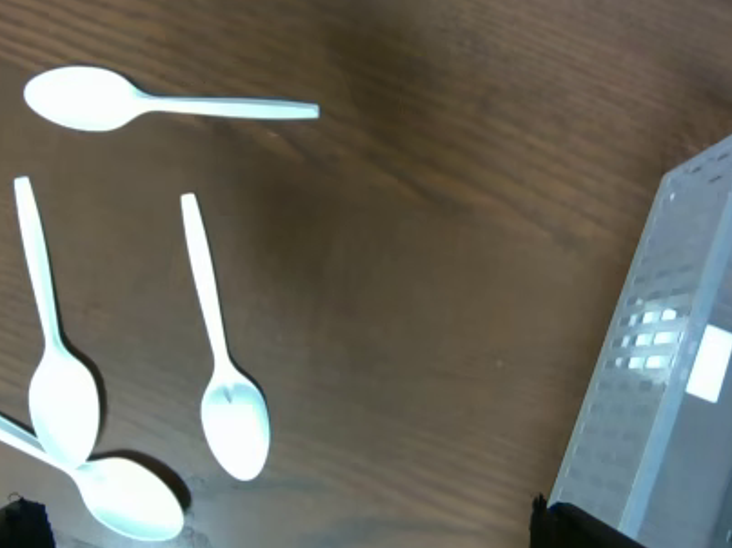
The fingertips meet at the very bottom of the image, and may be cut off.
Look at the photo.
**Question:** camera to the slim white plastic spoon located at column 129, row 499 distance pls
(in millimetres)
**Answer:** 328 millimeters

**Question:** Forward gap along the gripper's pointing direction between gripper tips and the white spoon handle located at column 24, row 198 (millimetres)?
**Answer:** 268 millimeters

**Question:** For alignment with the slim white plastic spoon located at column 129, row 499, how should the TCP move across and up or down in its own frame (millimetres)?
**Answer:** left: 88 millimeters and down: 160 millimeters

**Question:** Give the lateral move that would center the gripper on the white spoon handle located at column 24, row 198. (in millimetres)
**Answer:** left: 153 millimeters

